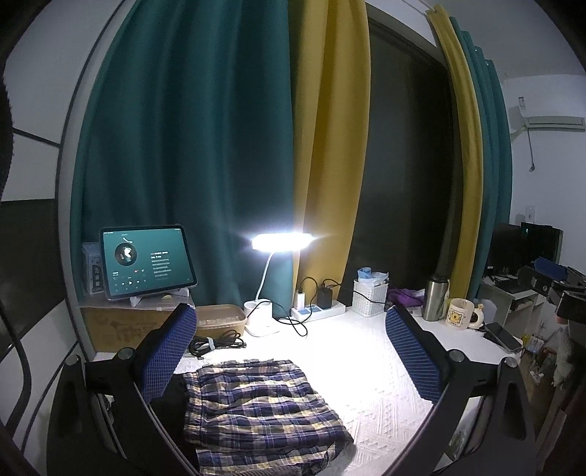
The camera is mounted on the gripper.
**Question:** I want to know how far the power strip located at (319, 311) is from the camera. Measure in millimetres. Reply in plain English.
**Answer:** It's about 705 mm away.

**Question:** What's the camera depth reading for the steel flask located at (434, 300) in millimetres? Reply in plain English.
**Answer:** Maybe 620 mm.

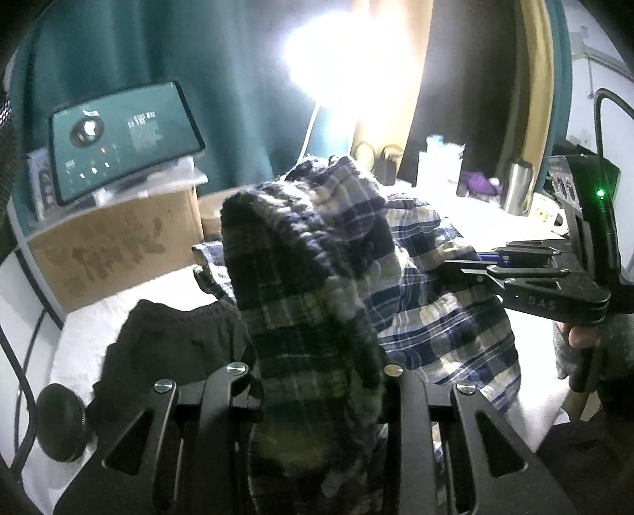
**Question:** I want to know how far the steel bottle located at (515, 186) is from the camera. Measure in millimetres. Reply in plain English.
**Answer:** It's about 464 mm away.

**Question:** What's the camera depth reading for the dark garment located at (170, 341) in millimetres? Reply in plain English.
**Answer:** Maybe 185 mm.

